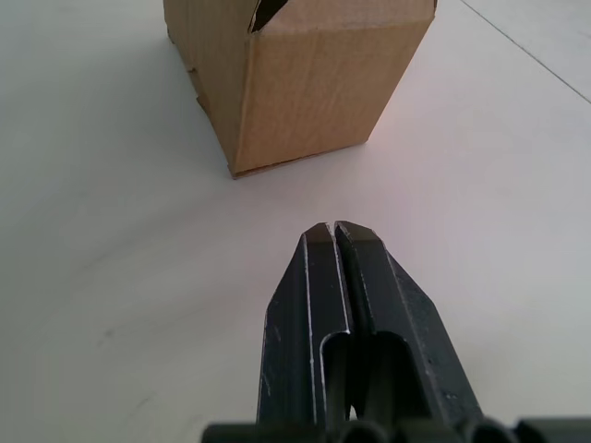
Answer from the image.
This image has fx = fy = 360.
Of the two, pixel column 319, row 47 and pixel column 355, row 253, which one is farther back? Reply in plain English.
The more distant is pixel column 319, row 47.
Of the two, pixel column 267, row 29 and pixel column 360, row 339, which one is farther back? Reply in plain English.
The more distant is pixel column 267, row 29.
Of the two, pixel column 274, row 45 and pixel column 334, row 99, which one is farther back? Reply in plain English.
The more distant is pixel column 334, row 99.
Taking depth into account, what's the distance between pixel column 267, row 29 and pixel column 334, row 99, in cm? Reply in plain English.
About 4.6 centimeters apart.
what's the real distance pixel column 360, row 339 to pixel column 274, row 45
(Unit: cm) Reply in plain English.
approx 9.7 centimeters
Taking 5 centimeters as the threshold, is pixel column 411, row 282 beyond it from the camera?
Yes
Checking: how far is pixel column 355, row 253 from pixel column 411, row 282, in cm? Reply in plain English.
It comes to 1.2 centimeters.
